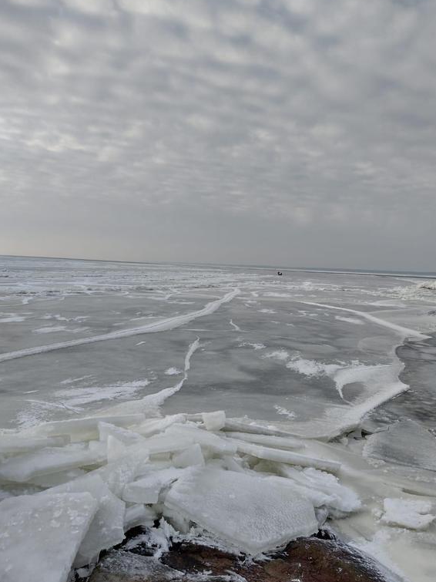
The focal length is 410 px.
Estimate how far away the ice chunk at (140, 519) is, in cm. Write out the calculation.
Edges: (123, 517), (156, 517)
Actual size: about 20.9 cm
Size in pixels = 156 - 123 = 33 px
Depth = focal length * actual size / size in pixels = 410 * 20.9 / 33 = 259.7 cm
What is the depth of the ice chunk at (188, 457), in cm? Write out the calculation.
Edges: (172, 457), (204, 457)
Actual size: about 25.4 cm
Size in pixels = 204 - 172 = 32 px
Depth = focal length * actual size / size in pixels = 410 * 25.4 / 32 = 325.4 cm
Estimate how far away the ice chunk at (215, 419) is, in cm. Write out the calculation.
Edges: (201, 418), (226, 418)
Actual size: about 23.8 cm
Size in pixels = 226 - 201 = 25 px
Depth = focal length * actual size / size in pixels = 410 * 23.8 / 25 = 390.3 cm
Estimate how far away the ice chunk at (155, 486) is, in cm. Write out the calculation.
Edges: (122, 496), (182, 474)
Actual size: about 43.0 cm
Size in pixels = sqrt((182 - 122)^2 + (496 - 474)^2) = 64 px
Depth = focal length * actual size / size in pixels = 410 * 43.0 / 64 = 275.5 cm
